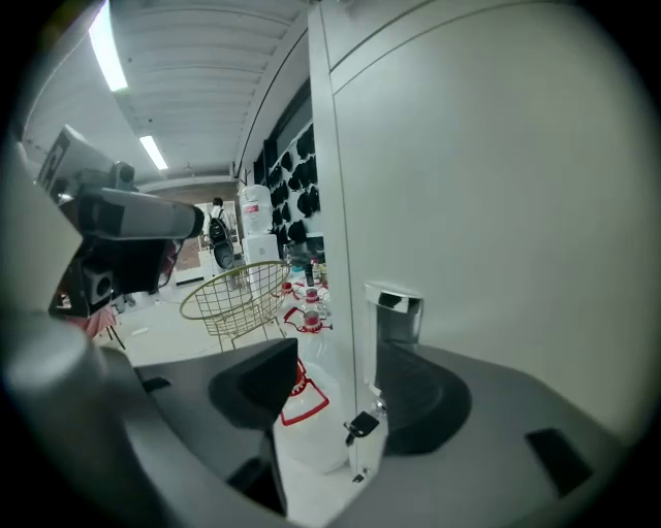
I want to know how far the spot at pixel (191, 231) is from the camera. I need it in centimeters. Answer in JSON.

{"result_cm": 8.6}

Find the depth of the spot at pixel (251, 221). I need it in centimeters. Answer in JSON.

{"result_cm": 129.6}

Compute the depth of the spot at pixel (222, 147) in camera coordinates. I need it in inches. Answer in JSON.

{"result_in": 93.7}

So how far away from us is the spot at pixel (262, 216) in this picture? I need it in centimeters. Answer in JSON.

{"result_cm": 133.3}

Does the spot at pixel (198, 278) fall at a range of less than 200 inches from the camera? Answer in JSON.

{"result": true}

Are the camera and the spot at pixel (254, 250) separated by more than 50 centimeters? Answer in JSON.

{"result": true}

